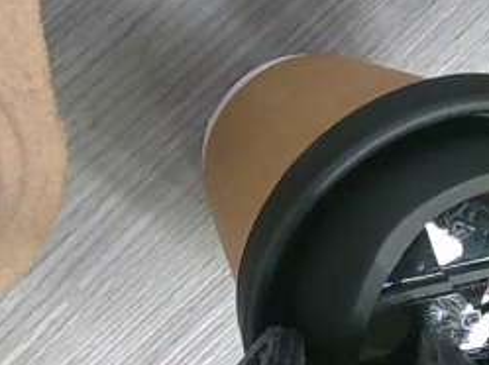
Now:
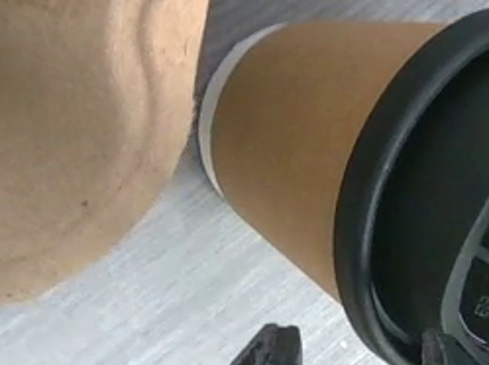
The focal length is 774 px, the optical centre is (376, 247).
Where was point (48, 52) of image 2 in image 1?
out of view
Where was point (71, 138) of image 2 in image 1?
out of view
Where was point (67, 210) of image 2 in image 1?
out of view
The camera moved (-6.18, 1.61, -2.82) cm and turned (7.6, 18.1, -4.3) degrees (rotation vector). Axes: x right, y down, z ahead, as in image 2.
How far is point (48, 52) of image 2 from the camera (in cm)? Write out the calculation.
Same point in image 1: out of view, so can't triangulate
Estimated depth: about 14.1 cm
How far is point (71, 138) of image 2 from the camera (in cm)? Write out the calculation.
Same point in image 1: out of view, so can't triangulate
Estimated depth: about 14.6 cm
